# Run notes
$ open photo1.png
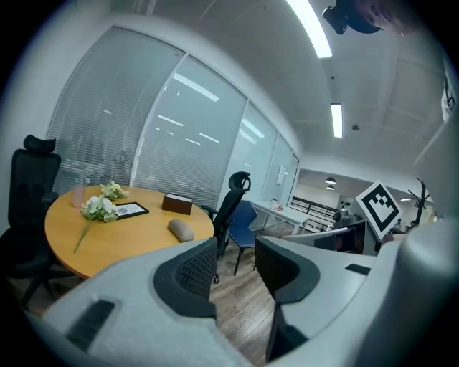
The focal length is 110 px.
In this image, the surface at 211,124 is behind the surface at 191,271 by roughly 117.0 centimeters.
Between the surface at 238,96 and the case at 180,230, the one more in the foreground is the case at 180,230.
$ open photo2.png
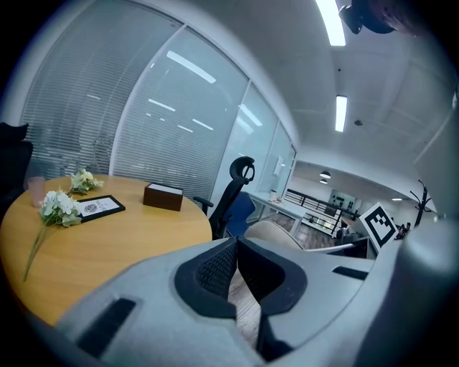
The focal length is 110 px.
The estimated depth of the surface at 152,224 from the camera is 36.5 centimeters.
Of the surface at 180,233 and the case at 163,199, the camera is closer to the surface at 180,233.
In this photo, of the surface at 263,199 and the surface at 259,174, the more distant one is the surface at 259,174.
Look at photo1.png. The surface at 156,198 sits 79.9 centimeters from the camera.
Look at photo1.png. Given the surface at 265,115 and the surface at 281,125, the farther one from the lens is the surface at 281,125.
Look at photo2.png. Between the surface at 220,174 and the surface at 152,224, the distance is 107.9 centimeters.
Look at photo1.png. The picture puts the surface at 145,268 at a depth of 4.3 centimeters.
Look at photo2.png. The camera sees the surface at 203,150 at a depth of 113.1 centimeters.
